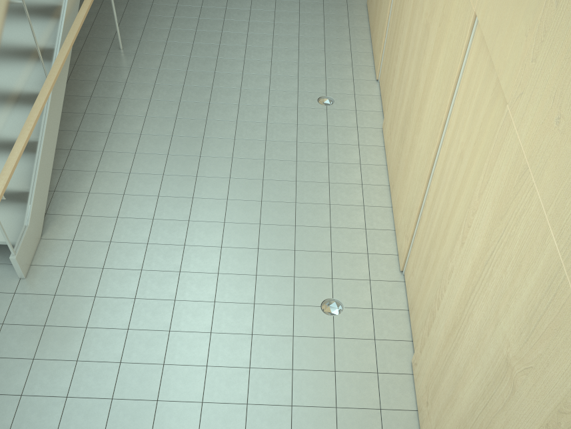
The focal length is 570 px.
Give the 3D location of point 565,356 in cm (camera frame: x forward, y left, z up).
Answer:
(198, -101, -49)

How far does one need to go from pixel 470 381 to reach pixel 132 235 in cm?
335

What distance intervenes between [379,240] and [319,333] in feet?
4.07

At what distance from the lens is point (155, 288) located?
15.5ft

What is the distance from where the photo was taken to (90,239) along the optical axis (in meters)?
5.14

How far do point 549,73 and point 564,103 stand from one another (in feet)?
0.74

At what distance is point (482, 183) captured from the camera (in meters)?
3.14

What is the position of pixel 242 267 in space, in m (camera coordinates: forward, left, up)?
(4.94, 0.37, -0.44)

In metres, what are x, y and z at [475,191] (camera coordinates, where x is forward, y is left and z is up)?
(3.23, -1.03, 0.12)

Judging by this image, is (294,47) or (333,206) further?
(294,47)

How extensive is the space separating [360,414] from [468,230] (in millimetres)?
1493

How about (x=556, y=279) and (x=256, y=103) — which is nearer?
(x=556, y=279)

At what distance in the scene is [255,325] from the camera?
4.45 m

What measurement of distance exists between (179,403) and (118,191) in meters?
2.47

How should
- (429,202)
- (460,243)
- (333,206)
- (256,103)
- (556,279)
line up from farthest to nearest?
(256,103) > (333,206) > (429,202) > (460,243) > (556,279)

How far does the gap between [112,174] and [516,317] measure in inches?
173

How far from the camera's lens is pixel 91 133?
6.34 metres

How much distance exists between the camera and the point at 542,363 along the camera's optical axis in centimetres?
214

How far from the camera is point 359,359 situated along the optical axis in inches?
166

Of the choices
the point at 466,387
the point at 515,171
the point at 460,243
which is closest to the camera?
the point at 515,171

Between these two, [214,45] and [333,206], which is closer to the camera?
[333,206]

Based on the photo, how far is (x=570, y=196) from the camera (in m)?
2.16

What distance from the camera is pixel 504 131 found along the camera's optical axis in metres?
2.92
